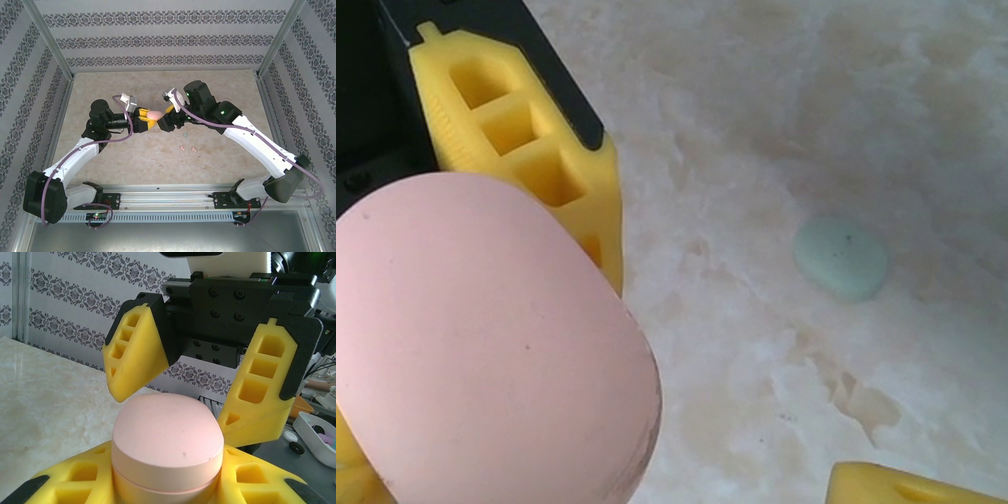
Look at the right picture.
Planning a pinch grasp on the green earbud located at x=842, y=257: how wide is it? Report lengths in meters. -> 0.059
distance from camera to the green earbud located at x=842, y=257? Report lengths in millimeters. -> 385
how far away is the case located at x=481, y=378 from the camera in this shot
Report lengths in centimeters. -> 8.0
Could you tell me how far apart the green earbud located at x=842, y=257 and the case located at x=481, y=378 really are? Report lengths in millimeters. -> 344
